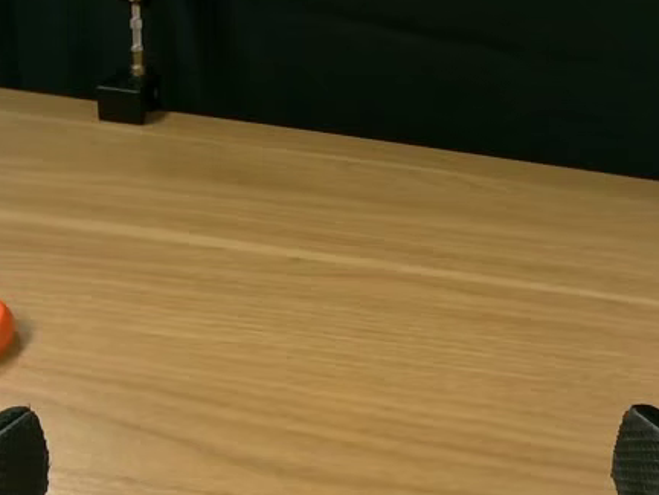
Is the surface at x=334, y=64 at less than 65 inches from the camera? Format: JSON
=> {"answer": true}
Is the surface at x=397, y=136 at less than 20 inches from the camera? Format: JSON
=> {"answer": false}
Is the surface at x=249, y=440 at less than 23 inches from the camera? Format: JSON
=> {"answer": true}
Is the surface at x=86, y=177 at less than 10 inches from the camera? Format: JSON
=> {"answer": false}
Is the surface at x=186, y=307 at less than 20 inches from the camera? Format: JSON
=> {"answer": true}
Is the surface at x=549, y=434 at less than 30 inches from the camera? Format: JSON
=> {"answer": true}
